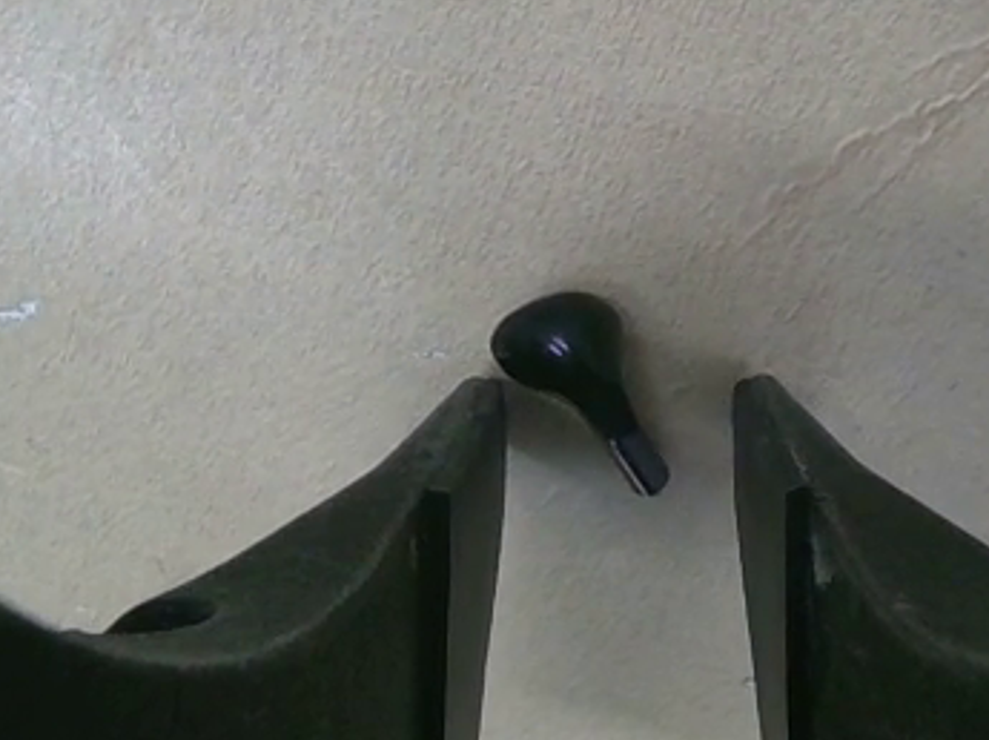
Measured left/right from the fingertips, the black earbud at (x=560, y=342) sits 0.7 cm left.
